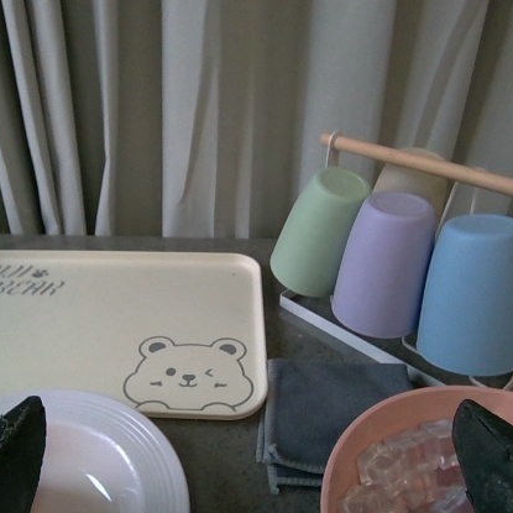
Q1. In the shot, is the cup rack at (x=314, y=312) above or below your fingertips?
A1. above

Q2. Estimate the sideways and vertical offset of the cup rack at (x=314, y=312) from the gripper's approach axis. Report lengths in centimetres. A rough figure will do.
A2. 10 centimeters to the right and 20 centimeters down

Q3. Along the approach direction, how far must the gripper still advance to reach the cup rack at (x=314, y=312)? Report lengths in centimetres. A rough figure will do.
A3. 37 centimeters

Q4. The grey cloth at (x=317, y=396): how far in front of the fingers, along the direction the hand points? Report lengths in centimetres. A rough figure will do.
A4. 24 centimeters

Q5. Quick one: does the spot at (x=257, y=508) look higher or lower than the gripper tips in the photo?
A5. lower

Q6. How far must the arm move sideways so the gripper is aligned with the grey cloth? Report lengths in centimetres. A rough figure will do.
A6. 8 centimeters to the right

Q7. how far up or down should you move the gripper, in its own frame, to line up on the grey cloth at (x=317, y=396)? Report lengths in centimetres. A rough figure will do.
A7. 20 centimeters down

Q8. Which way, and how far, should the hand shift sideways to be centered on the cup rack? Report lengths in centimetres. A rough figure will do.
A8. 10 centimeters to the right

